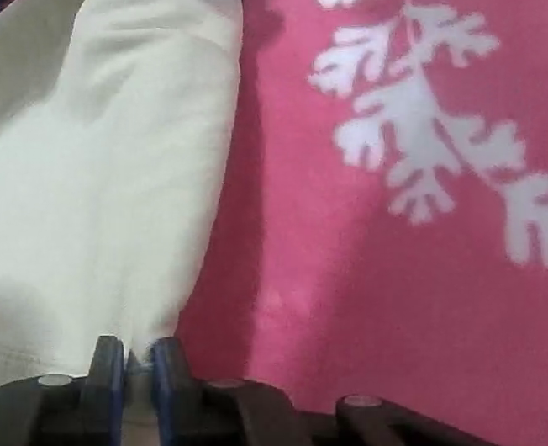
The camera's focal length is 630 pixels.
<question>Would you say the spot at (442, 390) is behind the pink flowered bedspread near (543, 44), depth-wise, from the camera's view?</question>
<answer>No.</answer>
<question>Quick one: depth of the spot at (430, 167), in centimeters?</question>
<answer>About 19.4 cm.</answer>
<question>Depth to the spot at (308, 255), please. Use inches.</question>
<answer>About 7.8 in.</answer>
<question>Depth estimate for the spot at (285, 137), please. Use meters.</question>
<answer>About 0.225 m.</answer>
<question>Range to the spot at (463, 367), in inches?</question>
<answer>About 6.3 in.</answer>
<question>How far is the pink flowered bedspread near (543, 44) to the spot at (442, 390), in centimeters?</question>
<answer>About 12.2 cm.</answer>
